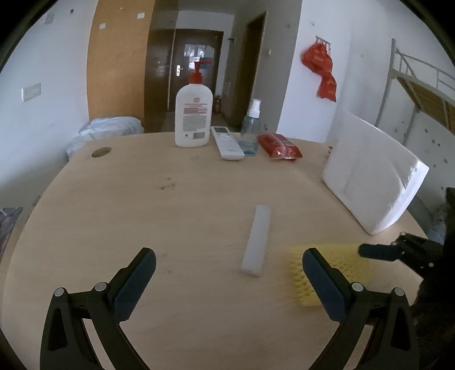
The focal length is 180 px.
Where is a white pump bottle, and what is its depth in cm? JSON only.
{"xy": [194, 113], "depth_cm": 33.4}
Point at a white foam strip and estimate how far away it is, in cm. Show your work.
Location: (256, 240)
Edges: (248, 237), (267, 242)
Size in pixels = sqrt((267 - 248)^2 + (242 - 237)^2) = 20 px
Actual size: about 2.4 cm
Distance from the camera = focal length * actual size / size in pixels = 180 * 2.4 / 20 = 21.6 cm
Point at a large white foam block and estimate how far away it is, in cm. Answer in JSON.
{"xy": [372, 170], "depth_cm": 21.8}
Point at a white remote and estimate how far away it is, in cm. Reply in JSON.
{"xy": [227, 141], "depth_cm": 38.8}
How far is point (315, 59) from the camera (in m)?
1.04
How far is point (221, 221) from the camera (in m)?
0.23
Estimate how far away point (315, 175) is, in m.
0.37
